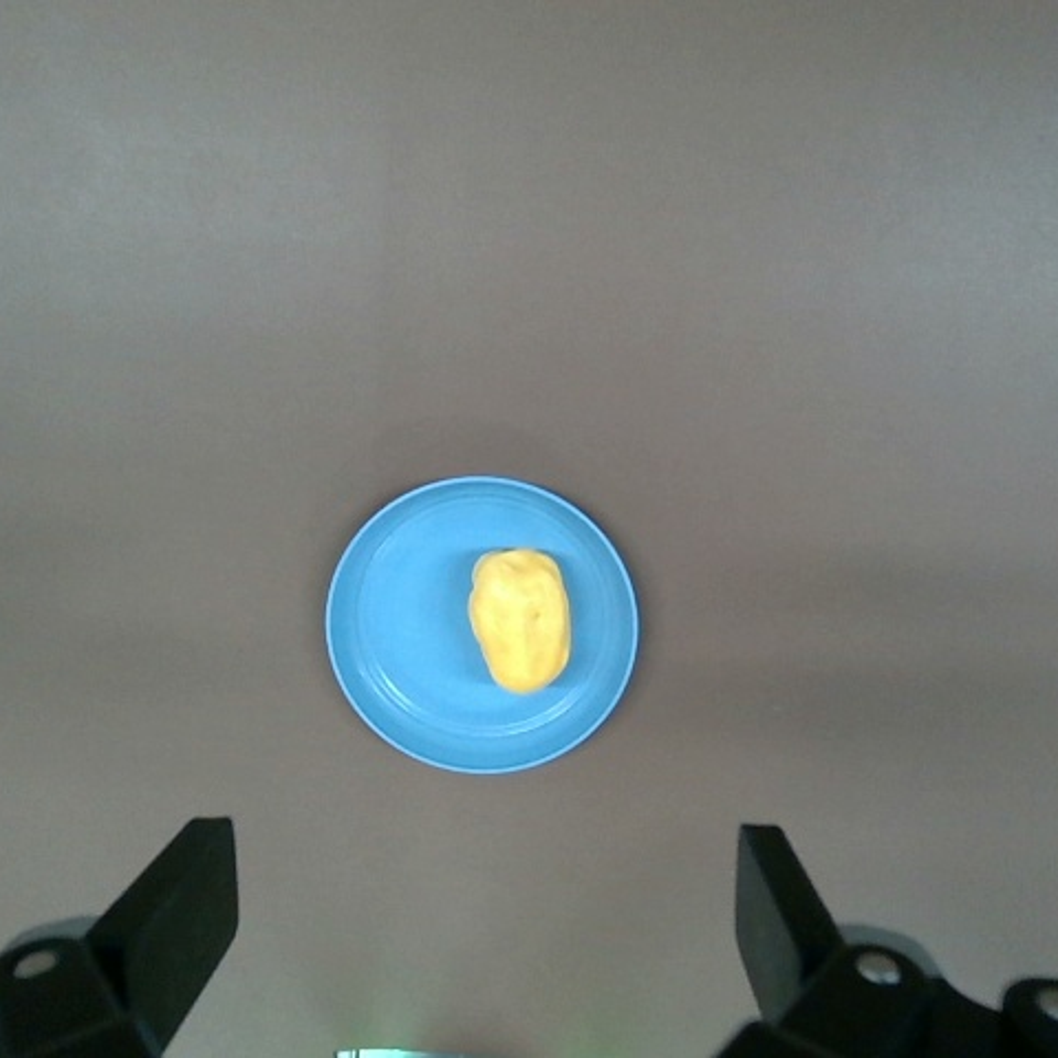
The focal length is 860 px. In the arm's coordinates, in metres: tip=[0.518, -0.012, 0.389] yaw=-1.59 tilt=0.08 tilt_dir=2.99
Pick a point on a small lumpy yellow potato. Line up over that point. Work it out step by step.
Small lumpy yellow potato: at (516, 607)
Going straight down, the gripper lands at: (533, 507)
Gap right in the picture ~ -0.010 m
Gap up in the picture ~ -0.051 m
Picture right, in the arm's axes = (cos(yaw), sin(yaw)) = (cos(-1.59), sin(-1.59)) = (-0.019, -1.000)
Picture up, in the arm's axes = (-sin(yaw), cos(yaw)) = (1.000, -0.019)
Move = gap right * picture right + gap up * picture up = -0.010 * (-0.019, -1.000) + (-0.051) * (1.000, -0.019) = (-0.051, 0.011) m
Goal = tip + move = (0.518, -0.012) + (-0.051, 0.011) = (0.467, -0.001) m
Distance to move = sqrt((-0.051)**2 + 0.011**2) = 0.052 m
Already lined up (within 0.02 m)? 0.052 >= 0.02, so no
